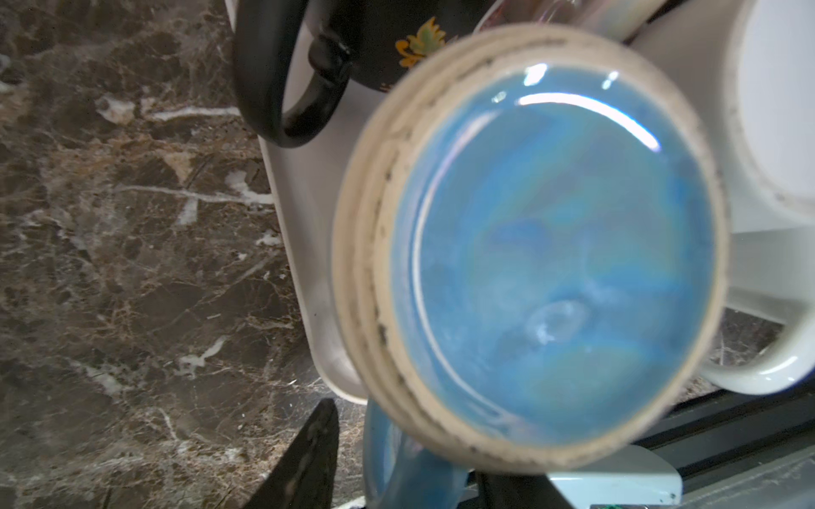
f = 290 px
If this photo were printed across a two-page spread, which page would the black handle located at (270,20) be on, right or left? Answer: left
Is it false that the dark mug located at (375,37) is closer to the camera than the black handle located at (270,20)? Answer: yes
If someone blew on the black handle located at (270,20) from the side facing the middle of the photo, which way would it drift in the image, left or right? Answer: left
